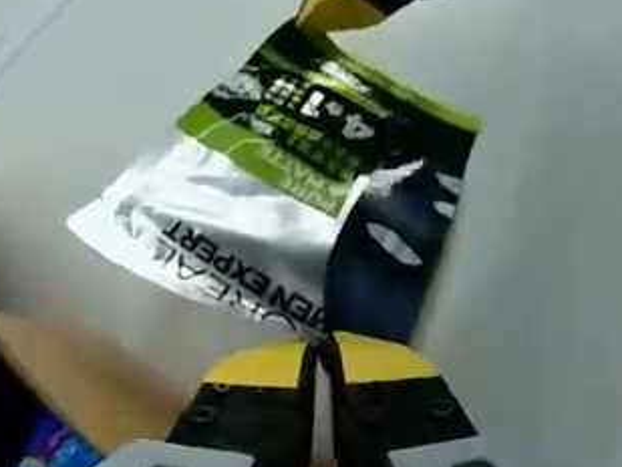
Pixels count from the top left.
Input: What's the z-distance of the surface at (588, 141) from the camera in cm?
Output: 19.0
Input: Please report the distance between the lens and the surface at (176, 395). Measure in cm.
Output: 15.8
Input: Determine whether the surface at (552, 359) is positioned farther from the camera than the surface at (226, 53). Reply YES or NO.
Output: NO.
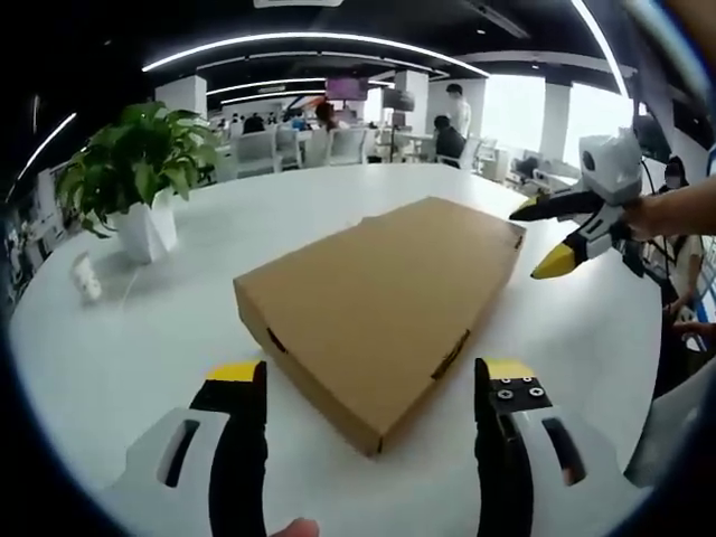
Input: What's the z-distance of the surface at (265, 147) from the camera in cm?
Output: 196.5
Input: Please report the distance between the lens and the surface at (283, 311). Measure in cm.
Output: 13.8
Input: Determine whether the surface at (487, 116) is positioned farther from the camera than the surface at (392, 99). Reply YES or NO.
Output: YES.
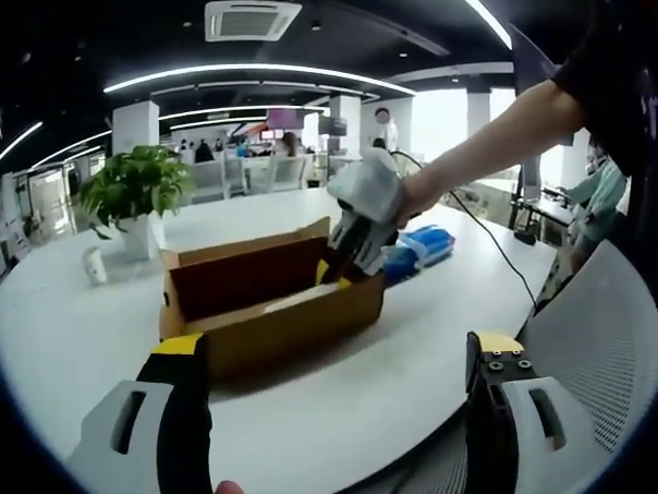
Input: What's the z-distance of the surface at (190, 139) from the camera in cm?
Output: 552.9
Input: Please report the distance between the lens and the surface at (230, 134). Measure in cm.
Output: 588.2
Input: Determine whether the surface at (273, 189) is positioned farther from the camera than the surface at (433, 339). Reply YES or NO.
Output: YES.
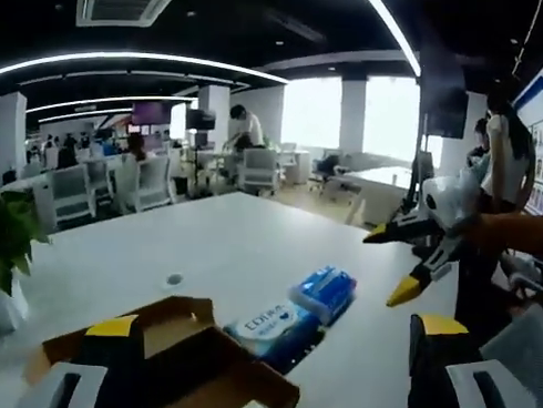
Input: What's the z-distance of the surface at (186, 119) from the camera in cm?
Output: 343.5
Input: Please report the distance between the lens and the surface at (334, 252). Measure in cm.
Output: 71.0
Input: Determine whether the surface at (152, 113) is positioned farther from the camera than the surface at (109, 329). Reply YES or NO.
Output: YES.
